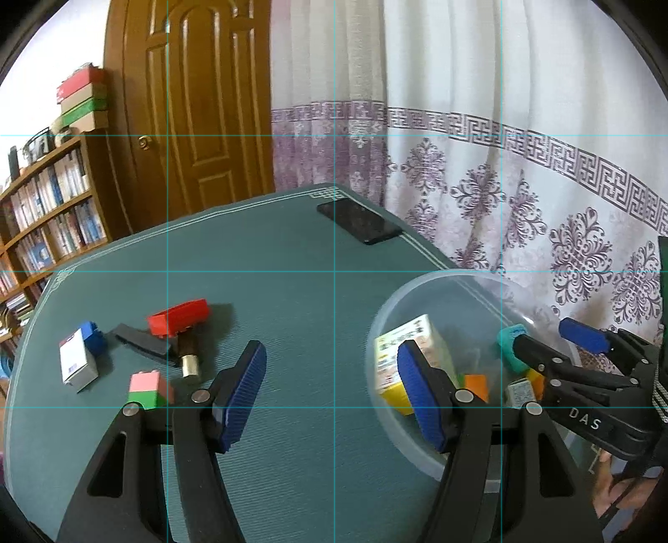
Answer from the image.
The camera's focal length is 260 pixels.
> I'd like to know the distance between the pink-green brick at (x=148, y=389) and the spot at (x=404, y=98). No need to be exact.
648 millimetres
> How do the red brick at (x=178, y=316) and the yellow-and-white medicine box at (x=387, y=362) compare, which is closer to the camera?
The yellow-and-white medicine box
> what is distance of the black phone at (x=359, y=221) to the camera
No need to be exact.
426 millimetres
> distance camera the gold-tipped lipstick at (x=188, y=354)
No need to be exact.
209 millimetres
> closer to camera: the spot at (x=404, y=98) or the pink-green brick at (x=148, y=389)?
The pink-green brick at (x=148, y=389)
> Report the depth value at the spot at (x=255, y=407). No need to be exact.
190 millimetres
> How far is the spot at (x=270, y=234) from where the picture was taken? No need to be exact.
415 millimetres
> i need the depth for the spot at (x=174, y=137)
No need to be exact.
911 millimetres
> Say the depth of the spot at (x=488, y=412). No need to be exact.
62 millimetres
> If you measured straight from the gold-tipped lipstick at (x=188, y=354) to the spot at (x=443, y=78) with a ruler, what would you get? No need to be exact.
649 millimetres
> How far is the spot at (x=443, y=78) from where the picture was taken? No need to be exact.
382 millimetres
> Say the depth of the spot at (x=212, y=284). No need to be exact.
318 millimetres
